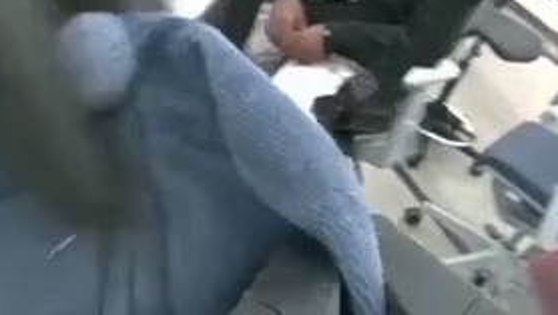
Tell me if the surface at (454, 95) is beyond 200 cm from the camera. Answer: yes
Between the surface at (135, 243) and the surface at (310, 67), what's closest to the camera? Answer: Going with the surface at (135, 243).
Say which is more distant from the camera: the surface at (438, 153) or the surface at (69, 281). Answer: The surface at (438, 153) lies farther out.
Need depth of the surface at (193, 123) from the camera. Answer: 11.5 cm or so.
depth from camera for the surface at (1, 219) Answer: The camera is 12.3 cm from the surface at (1, 219).
